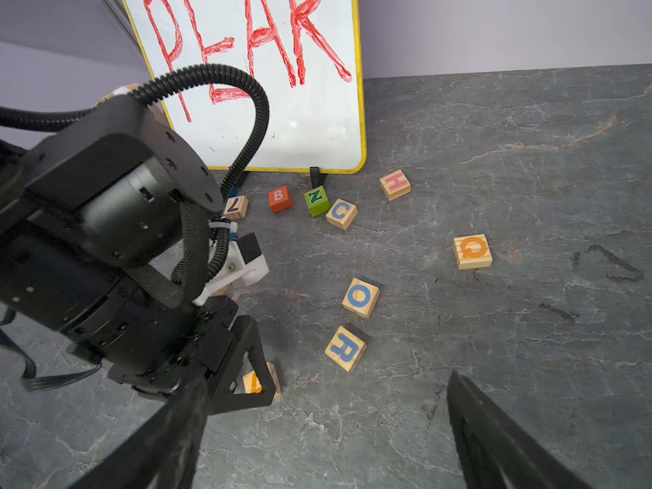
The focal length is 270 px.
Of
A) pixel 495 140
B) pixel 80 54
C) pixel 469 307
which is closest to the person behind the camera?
pixel 469 307

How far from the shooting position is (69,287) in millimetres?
131

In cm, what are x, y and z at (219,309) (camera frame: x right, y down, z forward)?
(-7.7, 4.3, 20.0)

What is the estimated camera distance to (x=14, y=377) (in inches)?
15.36

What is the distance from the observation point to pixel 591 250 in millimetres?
262

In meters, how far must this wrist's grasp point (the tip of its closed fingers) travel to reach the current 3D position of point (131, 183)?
0.11

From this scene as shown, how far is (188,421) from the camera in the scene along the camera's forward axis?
0.09m

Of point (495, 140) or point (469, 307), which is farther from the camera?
point (495, 140)

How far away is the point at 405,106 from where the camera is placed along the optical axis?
0.44m

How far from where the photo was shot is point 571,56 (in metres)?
0.39

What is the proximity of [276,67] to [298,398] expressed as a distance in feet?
1.16

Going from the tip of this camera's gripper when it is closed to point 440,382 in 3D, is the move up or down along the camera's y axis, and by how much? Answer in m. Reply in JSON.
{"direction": "down", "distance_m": 0.065}

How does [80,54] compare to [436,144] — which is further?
[80,54]

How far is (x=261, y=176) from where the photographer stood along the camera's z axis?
45.8cm

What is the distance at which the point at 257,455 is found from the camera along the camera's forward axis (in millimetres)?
257

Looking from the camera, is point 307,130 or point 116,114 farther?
point 307,130

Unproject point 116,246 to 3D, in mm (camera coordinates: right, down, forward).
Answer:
(-95, 1, 125)

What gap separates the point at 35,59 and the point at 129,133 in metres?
0.67

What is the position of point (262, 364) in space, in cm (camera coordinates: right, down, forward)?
(-5.0, 8.8, 21.7)

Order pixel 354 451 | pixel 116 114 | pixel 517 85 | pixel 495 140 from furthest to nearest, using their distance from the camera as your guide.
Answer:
pixel 517 85
pixel 495 140
pixel 354 451
pixel 116 114

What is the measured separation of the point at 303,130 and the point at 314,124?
0.02m

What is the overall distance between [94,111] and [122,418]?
0.33 m

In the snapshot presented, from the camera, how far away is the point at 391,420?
0.24 meters

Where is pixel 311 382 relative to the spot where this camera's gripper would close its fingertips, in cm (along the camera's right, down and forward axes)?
(-1.4, 7.9, 18.0)

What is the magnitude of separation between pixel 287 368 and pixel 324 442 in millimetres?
72

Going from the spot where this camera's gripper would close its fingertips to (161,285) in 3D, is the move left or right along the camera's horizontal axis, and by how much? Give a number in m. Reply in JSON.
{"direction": "left", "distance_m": 0.086}

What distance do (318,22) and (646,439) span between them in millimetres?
433
